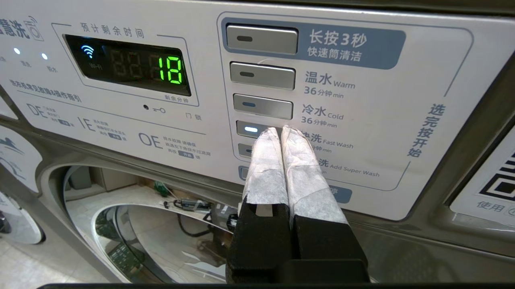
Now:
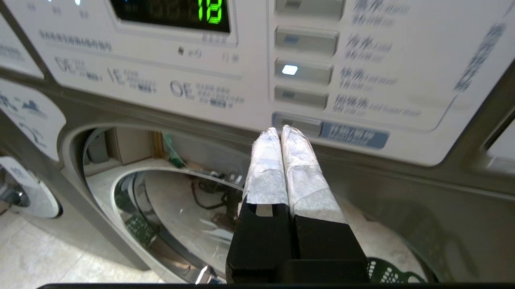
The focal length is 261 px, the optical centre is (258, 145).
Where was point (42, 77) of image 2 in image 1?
[16, 118]
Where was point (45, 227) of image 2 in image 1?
[28, 251]
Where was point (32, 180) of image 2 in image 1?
[13, 207]
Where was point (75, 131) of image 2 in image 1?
[52, 167]
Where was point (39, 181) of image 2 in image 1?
[20, 208]
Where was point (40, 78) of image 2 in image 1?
[15, 120]
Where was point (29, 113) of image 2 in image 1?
[7, 148]
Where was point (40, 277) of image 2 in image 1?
out of view
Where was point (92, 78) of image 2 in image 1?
[64, 123]
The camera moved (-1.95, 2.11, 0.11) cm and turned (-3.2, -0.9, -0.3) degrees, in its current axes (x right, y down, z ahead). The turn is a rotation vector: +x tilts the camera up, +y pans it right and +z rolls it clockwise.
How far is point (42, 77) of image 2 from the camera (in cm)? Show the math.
Same point in image 1: (16, 118)
Lens distortion: small
With the camera's turn undone = (16, 118) rotated by (3.2, 0.9, 0.3) degrees = (22, 102)
Shift in y = 102 - 77 = 25 px
Pixels from centre = 102 - 145 = -43 px
Depth = (focal length * move down - pixels from centre * move ahead) / shift = (261 * 2.11 - (-43) * 0.11) / 25 = (550.71 - (-4.73)) / 25 = 555.44 / 25 = 22.2 cm
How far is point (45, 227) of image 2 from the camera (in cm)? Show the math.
Same point in image 1: (28, 251)
Lens distortion: small
With the camera's turn undone = (28, 251) rotated by (3.2, 0.9, 0.3) degrees = (39, 232)
Shift in x = 39 - 45 = -6 px, too small to triangulate
Depth: about 91.1 cm
